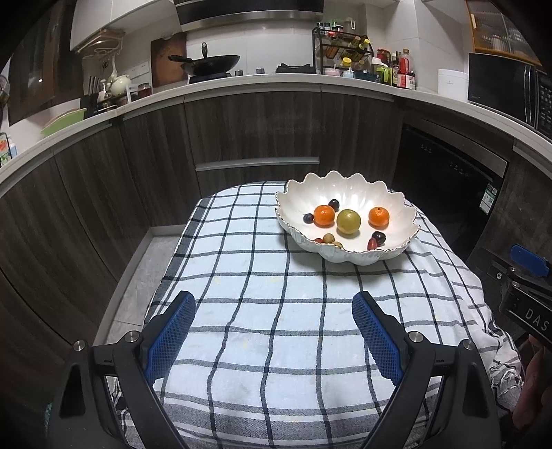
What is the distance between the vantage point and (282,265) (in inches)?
13.86

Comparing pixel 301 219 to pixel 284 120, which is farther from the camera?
pixel 284 120

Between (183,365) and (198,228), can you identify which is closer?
(183,365)

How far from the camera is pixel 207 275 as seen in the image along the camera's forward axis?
1.103 feet

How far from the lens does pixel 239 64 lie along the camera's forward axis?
3.355 ft

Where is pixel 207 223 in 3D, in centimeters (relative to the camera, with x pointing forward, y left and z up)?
(44.6, 14.2, 2.4)

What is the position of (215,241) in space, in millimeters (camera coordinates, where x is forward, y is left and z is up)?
(399, 112, -14)

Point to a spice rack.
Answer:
(342, 52)

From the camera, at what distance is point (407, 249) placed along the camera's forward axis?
0.359 metres

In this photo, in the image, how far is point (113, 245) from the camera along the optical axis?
30.61 inches

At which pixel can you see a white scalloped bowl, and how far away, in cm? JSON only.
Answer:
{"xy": [359, 188], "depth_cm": 47.1}

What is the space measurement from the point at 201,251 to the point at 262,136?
66.1 centimetres

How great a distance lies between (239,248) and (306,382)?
258 millimetres

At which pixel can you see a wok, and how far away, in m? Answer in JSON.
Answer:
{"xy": [210, 64], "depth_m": 0.759}

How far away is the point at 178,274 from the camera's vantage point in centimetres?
33.5

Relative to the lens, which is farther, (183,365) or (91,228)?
(91,228)

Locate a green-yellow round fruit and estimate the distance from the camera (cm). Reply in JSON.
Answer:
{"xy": [348, 221], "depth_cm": 37.1}

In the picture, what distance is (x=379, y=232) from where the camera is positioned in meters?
0.363

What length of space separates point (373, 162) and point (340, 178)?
0.591m

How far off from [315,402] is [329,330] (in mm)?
100

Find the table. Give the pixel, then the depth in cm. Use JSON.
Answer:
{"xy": [230, 276], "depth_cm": 33.4}

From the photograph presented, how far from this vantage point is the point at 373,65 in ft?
2.679

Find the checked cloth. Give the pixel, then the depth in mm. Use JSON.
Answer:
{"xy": [269, 287], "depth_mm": 318}
